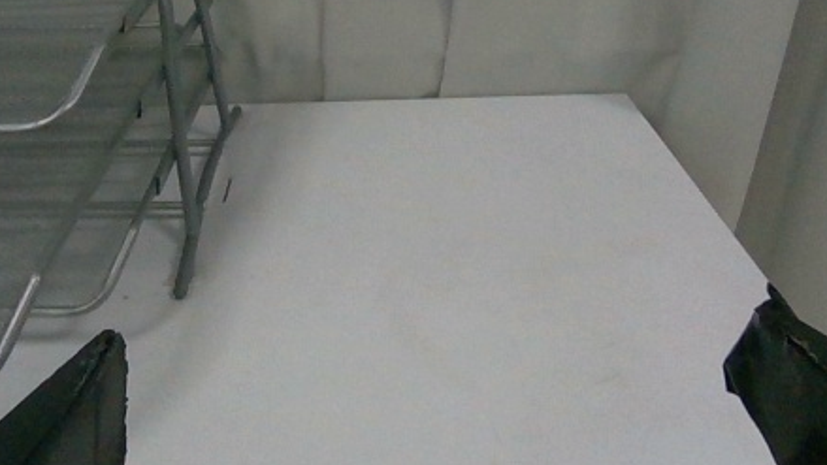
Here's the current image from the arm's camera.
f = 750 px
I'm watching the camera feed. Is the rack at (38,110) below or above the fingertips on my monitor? above
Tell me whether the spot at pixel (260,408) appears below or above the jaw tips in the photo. below
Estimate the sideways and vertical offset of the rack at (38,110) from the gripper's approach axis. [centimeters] left 16.8 centimeters; down 10.2 centimeters
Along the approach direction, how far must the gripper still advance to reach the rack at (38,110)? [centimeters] 27.8 centimeters
